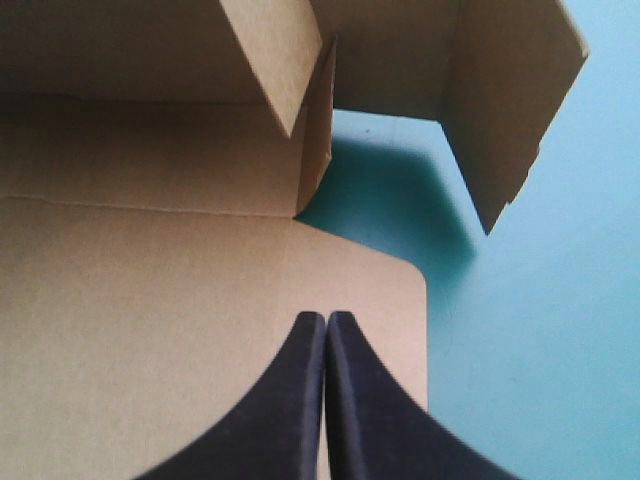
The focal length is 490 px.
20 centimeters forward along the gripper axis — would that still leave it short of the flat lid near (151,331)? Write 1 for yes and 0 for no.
0
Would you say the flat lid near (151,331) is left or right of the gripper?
Left
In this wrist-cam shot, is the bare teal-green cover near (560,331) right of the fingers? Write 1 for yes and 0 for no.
1
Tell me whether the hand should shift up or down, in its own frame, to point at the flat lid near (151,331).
Down
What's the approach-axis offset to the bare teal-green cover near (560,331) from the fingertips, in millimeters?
163 millimeters
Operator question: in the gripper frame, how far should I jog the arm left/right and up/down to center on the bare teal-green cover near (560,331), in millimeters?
Right by 149 millimeters and down by 104 millimeters
